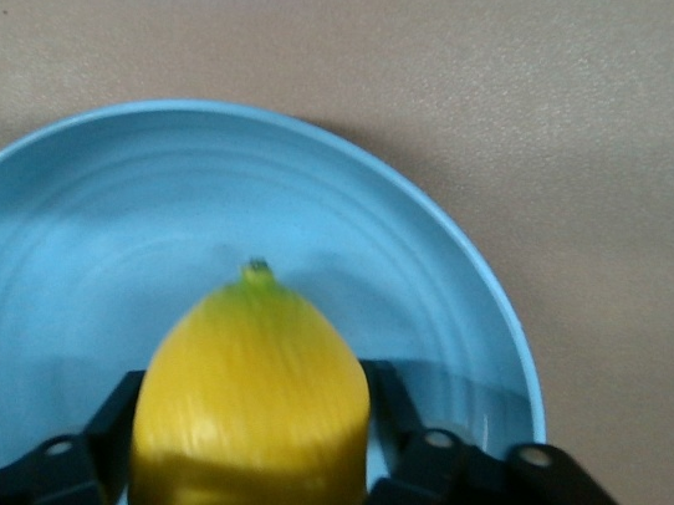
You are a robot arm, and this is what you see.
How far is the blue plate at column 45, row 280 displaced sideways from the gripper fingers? 7.0 cm to the left
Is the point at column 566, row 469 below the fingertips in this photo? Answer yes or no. yes
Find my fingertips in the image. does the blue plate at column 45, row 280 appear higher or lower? higher
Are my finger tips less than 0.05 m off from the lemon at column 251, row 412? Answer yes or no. no
